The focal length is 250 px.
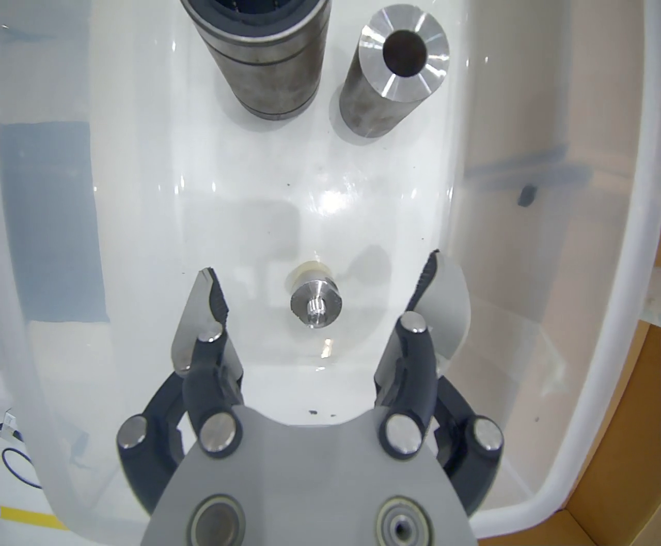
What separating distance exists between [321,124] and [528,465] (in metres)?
0.199

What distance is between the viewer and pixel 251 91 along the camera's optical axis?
0.109 m

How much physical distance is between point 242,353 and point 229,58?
0.165m

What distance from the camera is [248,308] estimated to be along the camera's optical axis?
0.166 metres

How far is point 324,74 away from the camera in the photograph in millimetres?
139

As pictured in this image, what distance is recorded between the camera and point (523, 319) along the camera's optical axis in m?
0.107

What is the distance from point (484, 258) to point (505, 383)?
6.4cm

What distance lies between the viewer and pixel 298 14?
7.3cm

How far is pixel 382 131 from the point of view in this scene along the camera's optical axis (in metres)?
0.136

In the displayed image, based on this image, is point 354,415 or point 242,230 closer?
point 242,230

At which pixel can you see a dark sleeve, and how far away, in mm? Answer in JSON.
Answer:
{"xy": [268, 57], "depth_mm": 82}

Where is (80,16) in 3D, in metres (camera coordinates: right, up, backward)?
(-0.138, 0.141, -0.119)

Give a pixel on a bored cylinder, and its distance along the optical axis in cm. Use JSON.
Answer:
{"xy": [390, 72], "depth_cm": 9.5}

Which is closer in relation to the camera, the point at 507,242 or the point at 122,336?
the point at 507,242

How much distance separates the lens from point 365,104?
0.111 m

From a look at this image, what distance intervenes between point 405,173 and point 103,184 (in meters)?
0.184

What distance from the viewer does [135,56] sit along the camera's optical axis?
0.127 meters

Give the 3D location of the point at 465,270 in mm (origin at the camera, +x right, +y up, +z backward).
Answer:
(87, -5, -148)

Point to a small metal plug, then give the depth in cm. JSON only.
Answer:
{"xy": [315, 306], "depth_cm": 11.6}

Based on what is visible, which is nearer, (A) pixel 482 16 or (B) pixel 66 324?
(A) pixel 482 16
